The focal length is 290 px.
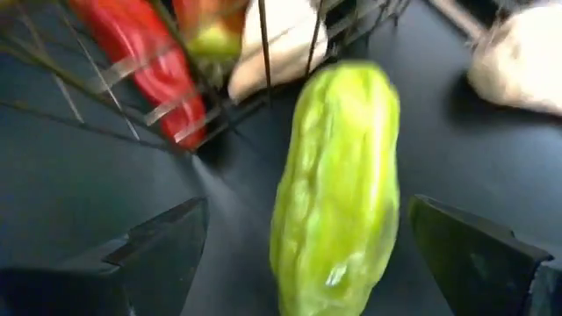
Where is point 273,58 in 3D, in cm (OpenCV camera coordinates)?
(-0.6, -5.1, 14.4)

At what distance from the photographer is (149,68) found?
0.157 m

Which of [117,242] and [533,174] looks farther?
[533,174]

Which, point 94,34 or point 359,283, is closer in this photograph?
point 359,283

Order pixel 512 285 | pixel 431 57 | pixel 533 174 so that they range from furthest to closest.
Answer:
pixel 431 57
pixel 533 174
pixel 512 285

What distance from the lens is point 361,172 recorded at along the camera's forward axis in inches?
4.10

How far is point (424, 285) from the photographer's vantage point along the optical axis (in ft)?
0.448

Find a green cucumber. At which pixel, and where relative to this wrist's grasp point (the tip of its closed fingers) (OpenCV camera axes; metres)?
(338, 188), offset (0.008, -0.008, -0.006)

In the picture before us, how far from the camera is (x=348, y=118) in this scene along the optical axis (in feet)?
0.357

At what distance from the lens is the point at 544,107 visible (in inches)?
5.61

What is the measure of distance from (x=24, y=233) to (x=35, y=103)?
0.084 metres

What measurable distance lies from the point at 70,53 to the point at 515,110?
0.283 m

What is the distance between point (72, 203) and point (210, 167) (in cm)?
8.2

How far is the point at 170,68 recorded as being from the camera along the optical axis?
15.5 cm

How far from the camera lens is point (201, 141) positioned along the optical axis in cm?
16.1

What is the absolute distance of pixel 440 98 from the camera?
0.164 metres

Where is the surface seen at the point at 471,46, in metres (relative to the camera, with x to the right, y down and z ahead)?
(0.114, -0.068, 0.173)

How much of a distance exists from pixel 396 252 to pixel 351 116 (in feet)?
0.253
